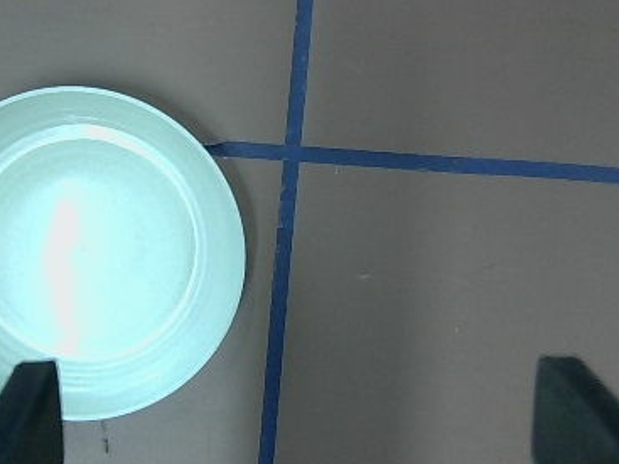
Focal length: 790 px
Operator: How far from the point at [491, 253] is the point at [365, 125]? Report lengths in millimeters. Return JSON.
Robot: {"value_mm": 113}
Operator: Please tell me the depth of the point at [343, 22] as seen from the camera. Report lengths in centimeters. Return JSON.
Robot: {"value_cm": 47.1}
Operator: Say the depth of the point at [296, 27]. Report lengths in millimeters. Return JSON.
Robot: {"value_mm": 469}
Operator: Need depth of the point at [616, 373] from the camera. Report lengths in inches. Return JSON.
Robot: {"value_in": 20.7}
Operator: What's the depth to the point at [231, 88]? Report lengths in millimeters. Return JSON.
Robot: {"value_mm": 471}
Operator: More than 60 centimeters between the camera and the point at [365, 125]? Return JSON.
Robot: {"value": false}
